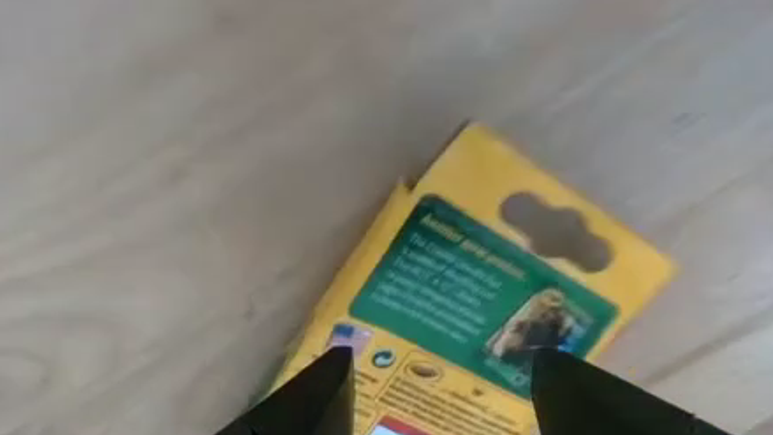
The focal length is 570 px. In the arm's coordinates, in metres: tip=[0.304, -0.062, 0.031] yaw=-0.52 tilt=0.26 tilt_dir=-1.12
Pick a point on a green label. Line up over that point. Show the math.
Green label: at (478, 279)
Spot straight below the gripper: (416, 302)
Gap right in the image ≈ 0.015 m
Gap up in the image ≈ 0.005 m
Image right, in the arm's axes = (cos(yaw), sin(yaw)) = (cos(-0.52), sin(-0.52)) = (0.868, -0.497)
Image up, in the arm's axes = (-sin(yaw), cos(yaw)) = (0.497, 0.868)
Move = gap right × image right + gap up × image up = 0.015 × (0.868, -0.497) + 0.005 × (0.497, 0.868) = (0.016, -0.003) m
Goal = tip + move = (0.304, -0.062) + (0.016, -0.003) = (0.320, -0.065) m
Length of the move = √(0.016² + (-0.003)²) = 0.016 m
Already lined up (within 0.02 m)? 0.016 < 0.02, so yes
